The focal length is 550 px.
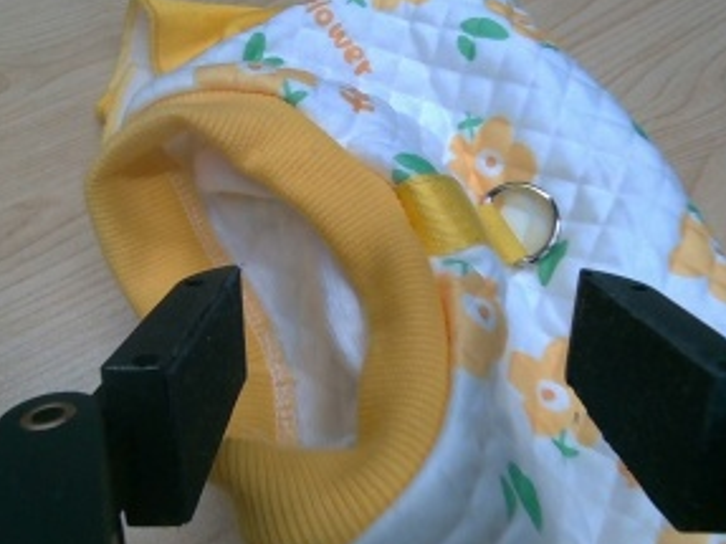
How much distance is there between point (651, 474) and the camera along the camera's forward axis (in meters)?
0.075

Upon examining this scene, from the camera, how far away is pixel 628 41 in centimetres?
22.7

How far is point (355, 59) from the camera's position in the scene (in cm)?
16.5

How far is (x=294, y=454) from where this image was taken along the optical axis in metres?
0.094

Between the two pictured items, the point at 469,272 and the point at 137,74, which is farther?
the point at 137,74

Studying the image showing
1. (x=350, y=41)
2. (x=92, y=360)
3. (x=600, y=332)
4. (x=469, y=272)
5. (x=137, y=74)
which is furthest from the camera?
(x=137, y=74)

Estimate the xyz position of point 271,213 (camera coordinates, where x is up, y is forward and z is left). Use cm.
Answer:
(1.4, 13.2, 2.2)

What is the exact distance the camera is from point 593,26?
9.05 inches

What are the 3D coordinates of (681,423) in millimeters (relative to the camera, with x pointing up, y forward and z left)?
(-19, 70, -40)

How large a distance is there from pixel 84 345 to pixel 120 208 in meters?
0.040

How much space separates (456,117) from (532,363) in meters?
0.078

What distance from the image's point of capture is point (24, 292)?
0.151m

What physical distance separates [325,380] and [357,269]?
0.090 feet

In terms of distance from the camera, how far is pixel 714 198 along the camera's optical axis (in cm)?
18.9

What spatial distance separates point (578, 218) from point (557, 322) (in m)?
0.030

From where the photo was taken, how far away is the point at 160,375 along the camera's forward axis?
0.213 ft

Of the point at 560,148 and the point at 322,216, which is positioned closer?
the point at 322,216
